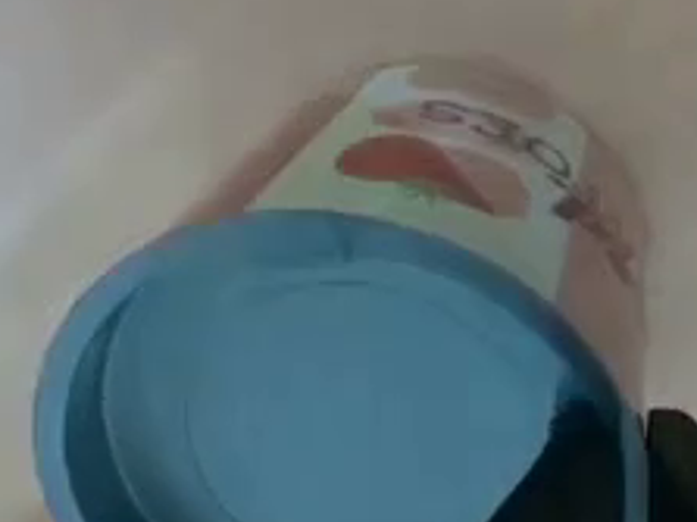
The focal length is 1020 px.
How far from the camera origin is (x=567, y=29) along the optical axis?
5.25 inches

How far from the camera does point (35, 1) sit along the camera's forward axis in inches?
6.12

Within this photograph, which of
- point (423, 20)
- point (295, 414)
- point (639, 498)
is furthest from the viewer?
point (423, 20)

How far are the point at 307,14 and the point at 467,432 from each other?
64mm

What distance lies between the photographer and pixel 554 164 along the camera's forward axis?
0.388ft

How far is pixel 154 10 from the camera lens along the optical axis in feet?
0.49

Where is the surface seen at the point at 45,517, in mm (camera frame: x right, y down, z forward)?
(-56, 48, 202)

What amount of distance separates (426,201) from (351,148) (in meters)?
0.02

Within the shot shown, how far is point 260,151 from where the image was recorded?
0.15 m

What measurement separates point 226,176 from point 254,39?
2.2 centimetres

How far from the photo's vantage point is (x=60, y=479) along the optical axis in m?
0.12

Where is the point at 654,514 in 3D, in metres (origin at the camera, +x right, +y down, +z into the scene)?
(0.028, 0.023, 0.088)

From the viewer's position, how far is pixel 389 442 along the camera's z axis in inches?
4.60

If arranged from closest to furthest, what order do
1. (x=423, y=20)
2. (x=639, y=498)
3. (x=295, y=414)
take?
(x=639, y=498), (x=295, y=414), (x=423, y=20)

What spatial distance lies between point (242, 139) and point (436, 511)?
0.07 m

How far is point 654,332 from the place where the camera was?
14.8 centimetres

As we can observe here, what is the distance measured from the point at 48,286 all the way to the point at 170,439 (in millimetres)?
64

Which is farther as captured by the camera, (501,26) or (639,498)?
(501,26)

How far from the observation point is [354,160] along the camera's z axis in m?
0.11

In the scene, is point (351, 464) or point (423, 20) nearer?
point (351, 464)

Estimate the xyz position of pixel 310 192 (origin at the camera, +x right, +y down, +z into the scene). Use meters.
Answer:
(-0.003, -0.007, 0.102)

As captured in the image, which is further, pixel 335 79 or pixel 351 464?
pixel 335 79

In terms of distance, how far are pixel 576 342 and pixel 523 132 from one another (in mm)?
37
